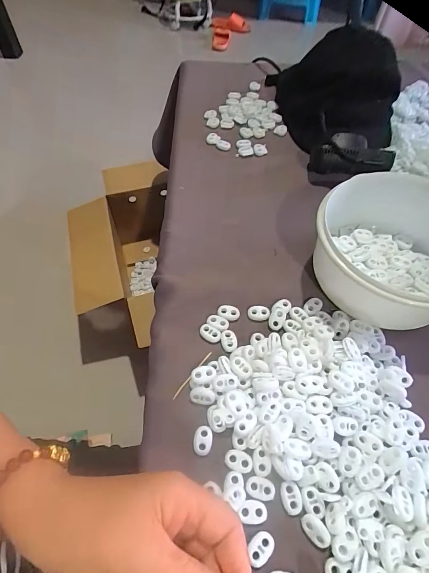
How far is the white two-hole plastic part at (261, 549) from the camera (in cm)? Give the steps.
Edge pixels: (260, 531), (260, 567)
Physical size ≈ 2.6 cm
Size in the image = 567 − 531 = 36 px
Focal length ≈ 340 px
Depth = focal length × physical size ÷ size in the image = 340 × 2.6 ÷ 36 = 24.6 cm
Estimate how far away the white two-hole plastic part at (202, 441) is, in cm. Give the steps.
Edge pixels: (204, 425), (201, 456)
Physical size ≈ 2.6 cm
Size in the image = √((204 − 201)² + (456 − 425)²) = 31 px
Depth = focal length × physical size ÷ size in the image = 340 × 2.6 ÷ 31 = 28.5 cm
